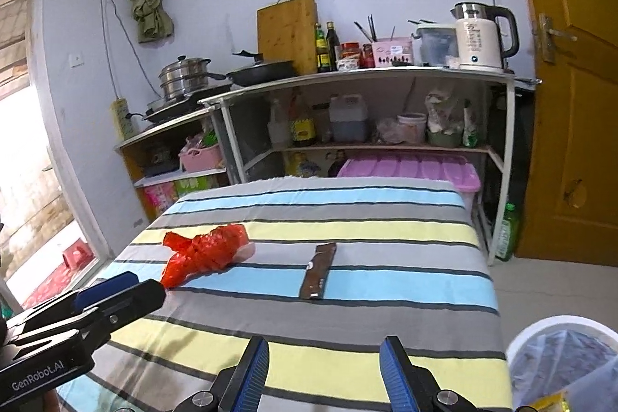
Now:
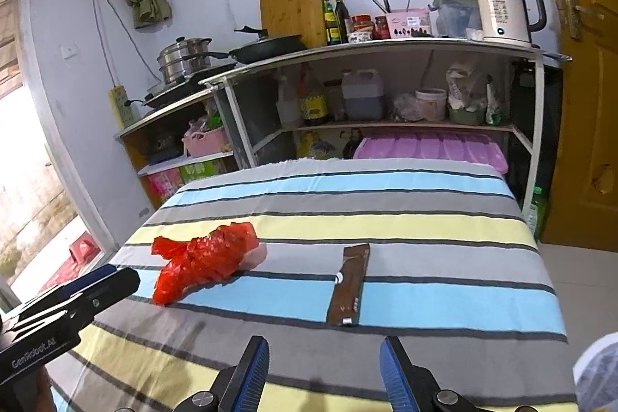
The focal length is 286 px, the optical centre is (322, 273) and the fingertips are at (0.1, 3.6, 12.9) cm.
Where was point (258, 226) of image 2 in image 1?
[248, 229]
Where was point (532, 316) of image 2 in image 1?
[465, 294]
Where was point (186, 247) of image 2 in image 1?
[191, 241]
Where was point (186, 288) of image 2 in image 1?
[189, 275]
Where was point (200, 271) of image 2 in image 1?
[201, 260]
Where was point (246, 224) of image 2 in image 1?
[240, 226]
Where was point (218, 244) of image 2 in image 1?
[217, 239]
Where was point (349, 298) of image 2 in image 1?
[316, 280]
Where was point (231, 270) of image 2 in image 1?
[226, 261]
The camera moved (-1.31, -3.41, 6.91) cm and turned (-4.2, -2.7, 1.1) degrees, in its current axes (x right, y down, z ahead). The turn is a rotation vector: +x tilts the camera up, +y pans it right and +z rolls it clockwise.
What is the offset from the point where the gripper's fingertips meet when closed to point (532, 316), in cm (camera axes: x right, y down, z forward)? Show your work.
Match in image 1: (465, 294)
Lens distortion: too large to triangulate
Depth ~ 17.5 cm
Right of the camera ~ 16.3 cm
Down from the camera ~ 3.4 cm
From the fingertips = (right, down, depth) - fingertips = (16.3, 3.4, 17.5) - (0.1, 3.6, 12.9) = (16.2, -0.2, 4.6) cm
Between the fingers? no
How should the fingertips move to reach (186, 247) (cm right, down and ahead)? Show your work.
Match in image 1: (191, 241)
Lens distortion: small
With the camera's turn undone = (191, 241) rotated by (4.2, 2.7, -1.1) degrees = (205, 223)
Parallax in y = 223 - 247 = -24 px
Pixels from centre = 223 - 273 = -50 px
Depth = (focal length * move down - pixels from centre * move ahead) / parallax = (286 * (-3.41) - (-50) * 6.91) / (-24) = (-975.26 - (-345.5)) / (-24) = -629.76 / (-24) = 26.2 cm
Right of the camera ~ -13.6 cm
Down from the camera ~ -2.6 cm
From the fingertips = (right, down, depth) - fingertips = (-13.6, -2.6, 26.2) - (0.1, 3.6, 12.9) = (-13.7, -6.2, 13.3) cm
Between the fingers? no
